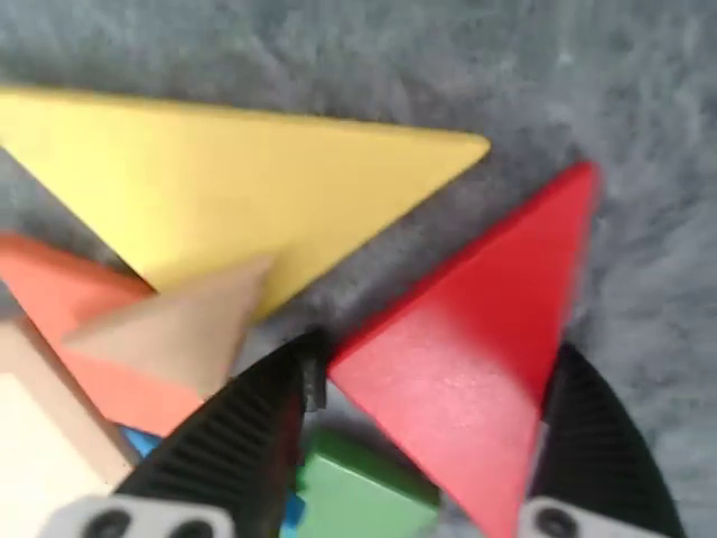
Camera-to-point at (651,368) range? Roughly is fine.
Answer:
11 centimeters.
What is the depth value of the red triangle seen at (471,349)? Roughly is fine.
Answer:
11 centimeters.
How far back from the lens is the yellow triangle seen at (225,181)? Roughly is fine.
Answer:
10 centimeters.
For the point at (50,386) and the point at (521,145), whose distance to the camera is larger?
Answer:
The point at (50,386).
